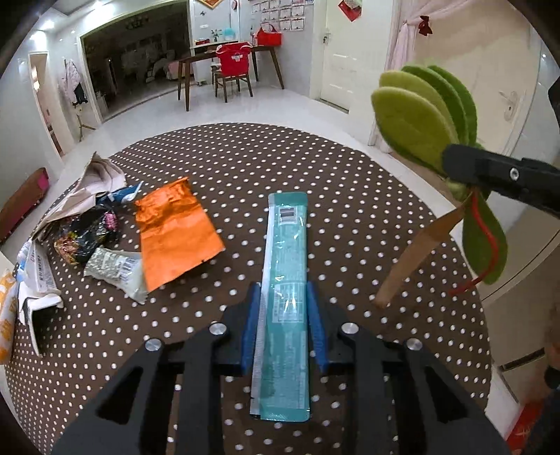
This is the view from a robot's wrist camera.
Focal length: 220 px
Point column 158, row 247 and point column 143, row 116: distance? Give it in meters.
3.6 meters.
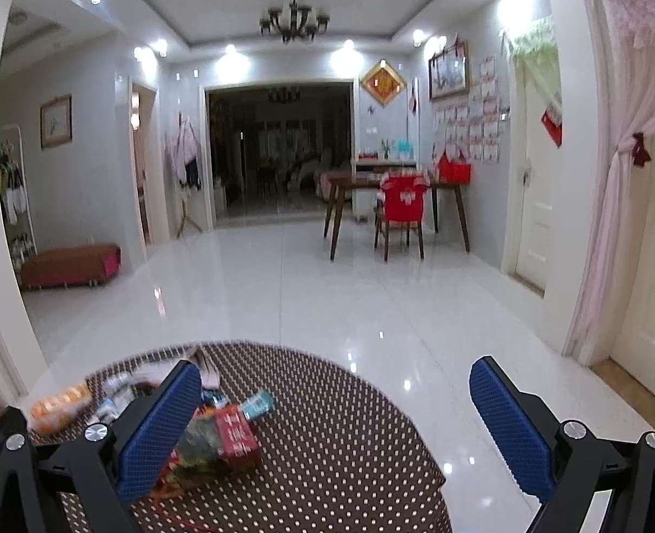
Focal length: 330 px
Point column 140, row 324 and point column 273, row 185: distance? Give it in meters.
4.1 meters.
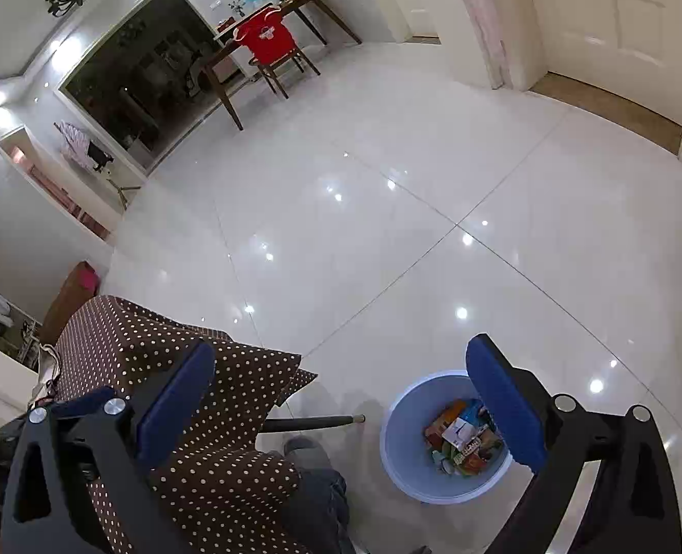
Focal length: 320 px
Point column 362, row 302 and point column 466, row 114: distance? Give it in meters.
1.0 meters.
